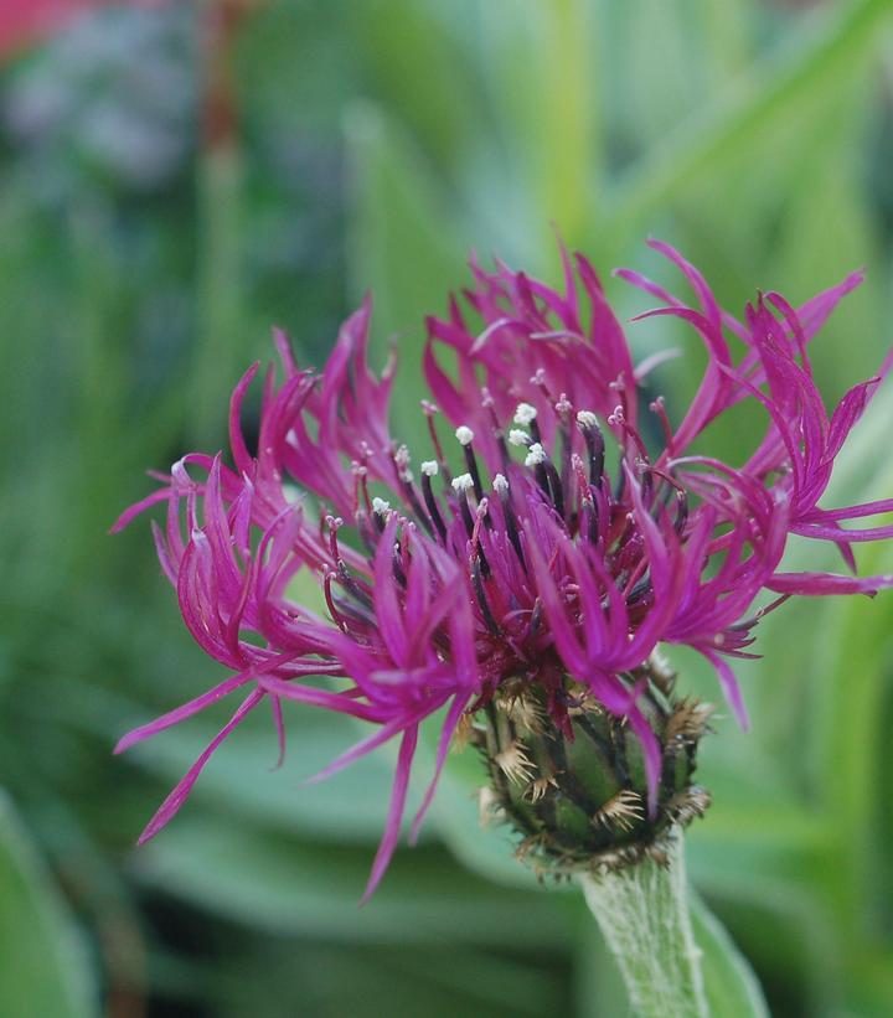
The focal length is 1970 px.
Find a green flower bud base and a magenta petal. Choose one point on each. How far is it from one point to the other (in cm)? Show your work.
Green flower bud base: pixel (589, 776), depth ≈ 13.6 cm
Magenta petal: pixel (393, 811), depth ≈ 12.6 cm
Difference across the image ≈ 1.3 cm
Depth difference = 13.6 − 12.6 = 1.0 cm
Total distance = √(difference across the image² + depth difference²) = √(1.3² + 1.0²) = 1.6 cm
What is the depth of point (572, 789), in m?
0.14
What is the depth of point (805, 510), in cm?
13.5
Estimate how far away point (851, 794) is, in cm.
19.3
